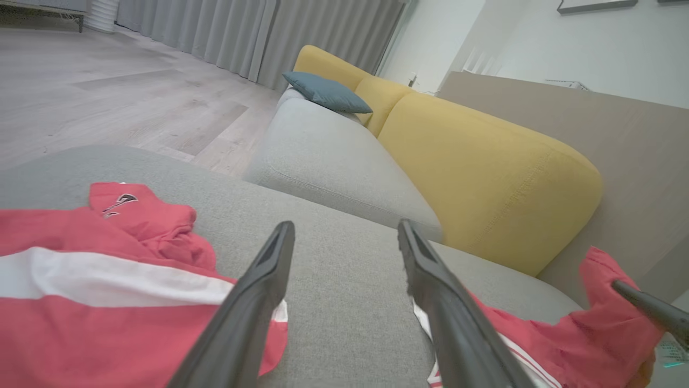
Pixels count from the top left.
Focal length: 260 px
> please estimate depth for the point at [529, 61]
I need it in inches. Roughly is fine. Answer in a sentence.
The distance between the lens and the point at [529, 61] is 58 in.
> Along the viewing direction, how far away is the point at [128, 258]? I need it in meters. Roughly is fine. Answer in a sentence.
Along the camera's viewing axis, the point at [128, 258] is 0.16 m out.
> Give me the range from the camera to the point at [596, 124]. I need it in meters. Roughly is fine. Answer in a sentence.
Looking through the camera, the point at [596, 124] is about 0.79 m away.
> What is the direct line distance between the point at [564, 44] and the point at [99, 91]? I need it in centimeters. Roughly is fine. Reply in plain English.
Straight-line distance, the point at [564, 44] to the point at [99, 91]: 238 cm.
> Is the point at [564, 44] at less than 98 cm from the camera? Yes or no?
no
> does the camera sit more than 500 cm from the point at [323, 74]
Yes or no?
no
